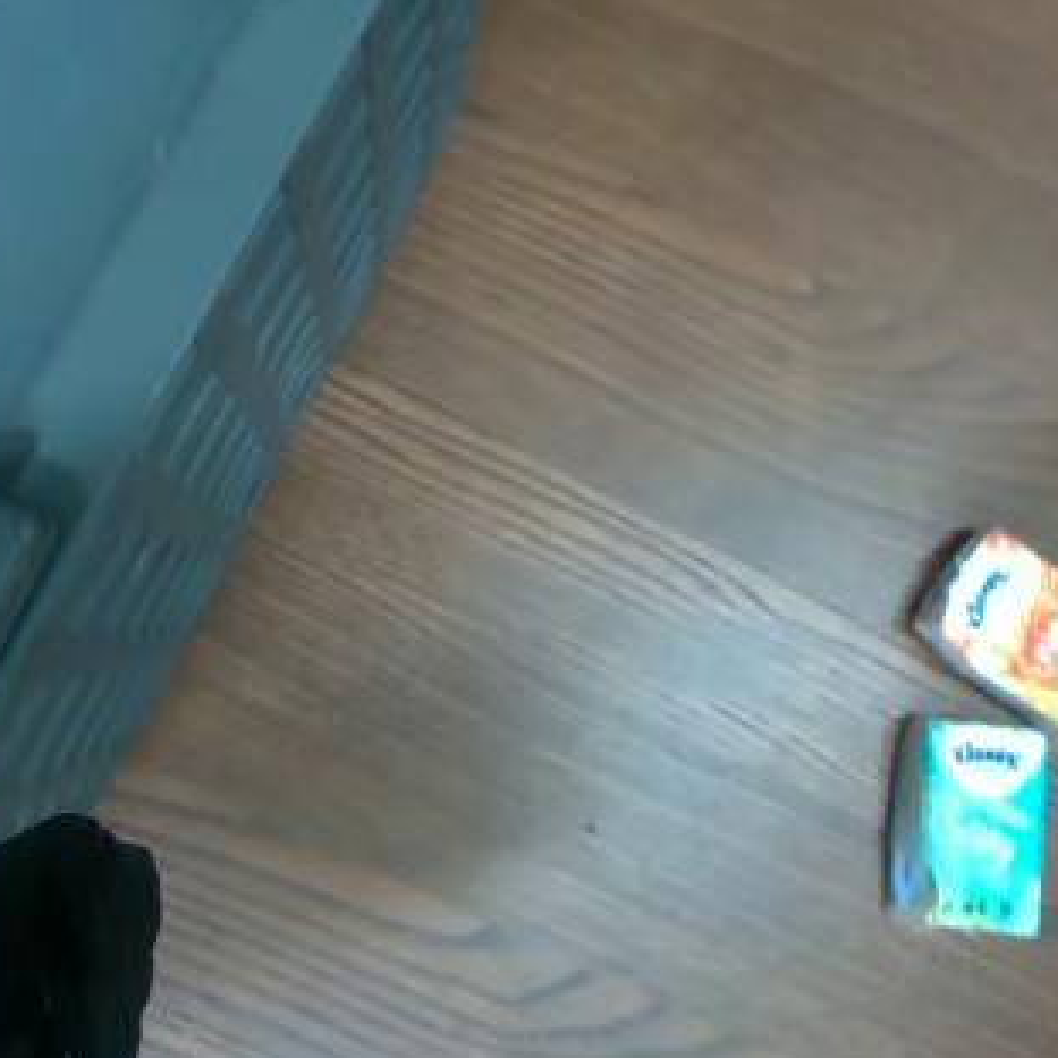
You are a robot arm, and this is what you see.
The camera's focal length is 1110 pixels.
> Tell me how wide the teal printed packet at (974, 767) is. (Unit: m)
Roughly 0.056 m.
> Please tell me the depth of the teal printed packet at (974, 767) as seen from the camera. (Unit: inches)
It's 16.2 in away.
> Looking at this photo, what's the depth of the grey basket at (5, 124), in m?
It's roughly 0.393 m from the lens.
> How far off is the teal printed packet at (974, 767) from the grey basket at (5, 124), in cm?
Roughly 42.4 cm in a straight line.
